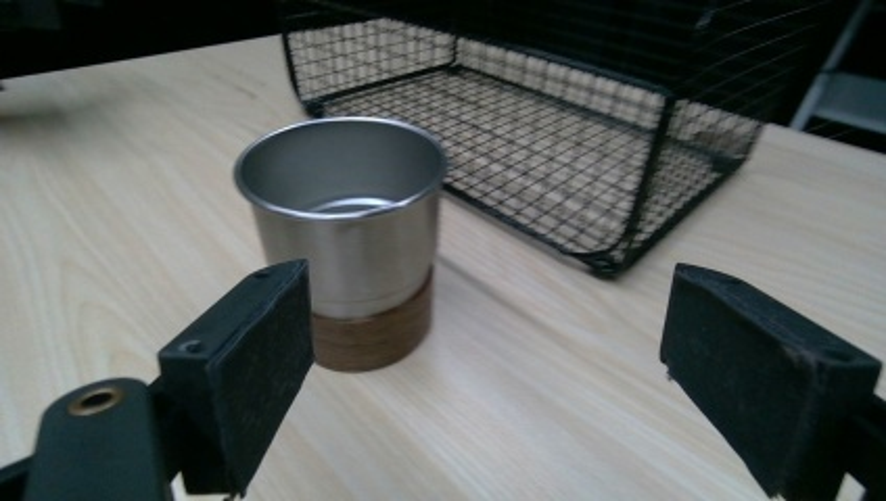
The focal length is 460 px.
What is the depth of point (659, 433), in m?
0.18
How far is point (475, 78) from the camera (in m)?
0.50
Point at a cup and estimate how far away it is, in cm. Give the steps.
Location: (339, 176)
Edges: (320, 119), (413, 348)
Span in pixels = sqrt((413 - 320)^2 + (348 - 119)^2) = 247 px
True span: about 10.8 cm
Depth = focal length * true span / span in pixels = 460 * 10.8 / 247 = 20.1 cm
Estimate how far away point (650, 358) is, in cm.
20.7
